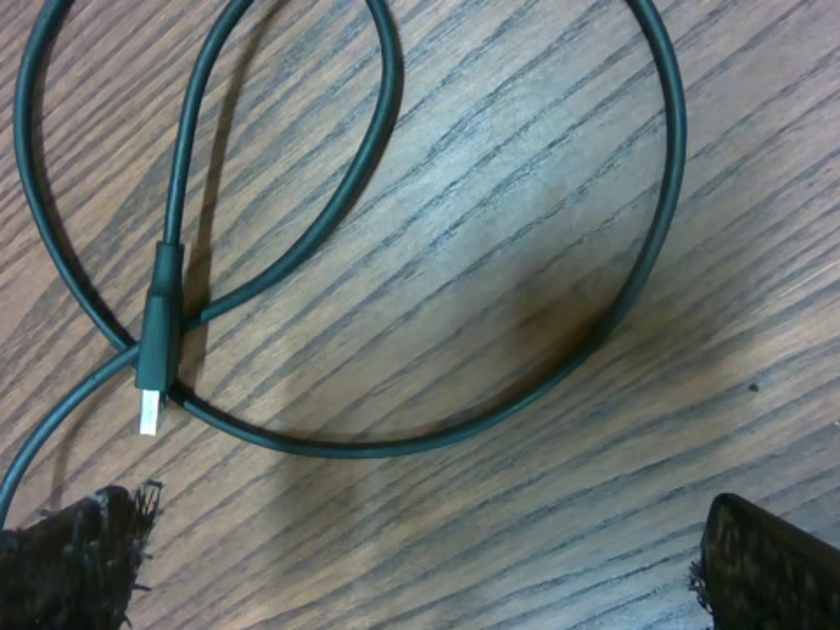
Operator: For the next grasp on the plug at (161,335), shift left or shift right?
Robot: Left.
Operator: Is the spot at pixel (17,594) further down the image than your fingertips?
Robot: Yes.
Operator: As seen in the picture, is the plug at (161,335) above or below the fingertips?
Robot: Above.
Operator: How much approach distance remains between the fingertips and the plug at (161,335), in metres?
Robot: Roughly 0.058 metres.
